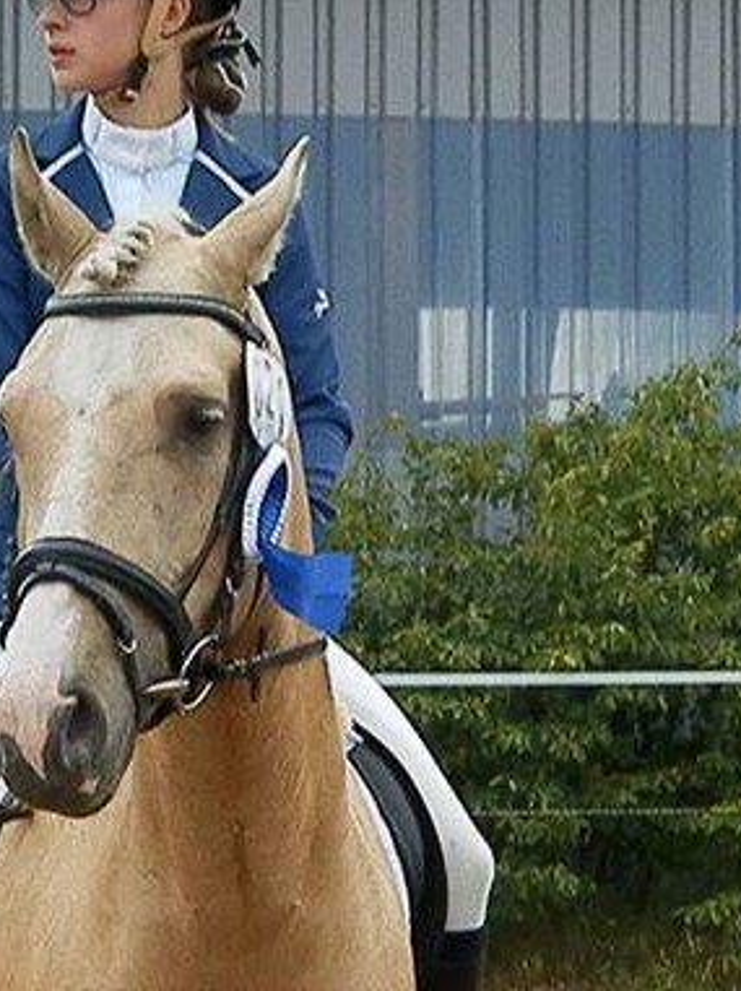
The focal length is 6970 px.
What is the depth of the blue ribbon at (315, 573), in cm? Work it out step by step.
Endpoints: (277, 471), (332, 637)
Physical size ≈ 21.0 cm
Apparent size = √((332 - 277)² + (637 - 471)²) = 175 px
Distance = focal length × physical size / apparent size = 6970 × 21.0 / 175 = 836.4 cm
